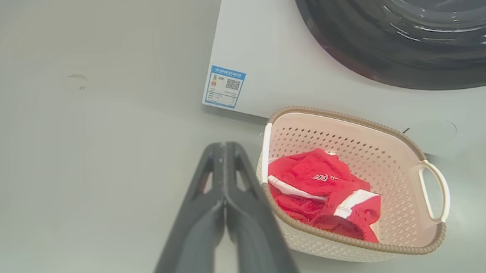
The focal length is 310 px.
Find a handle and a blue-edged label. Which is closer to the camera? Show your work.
Handle: at (425, 164), depth ≈ 53.8 cm
Blue-edged label: at (225, 82), depth ≈ 62.6 cm
Compare the depths: 53.8 < 62.6
Closer to the camera: handle
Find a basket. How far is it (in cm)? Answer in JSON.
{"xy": [384, 157], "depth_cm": 61.4}
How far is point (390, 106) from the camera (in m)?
0.618
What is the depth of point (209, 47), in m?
0.855
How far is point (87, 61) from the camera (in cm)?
74.5
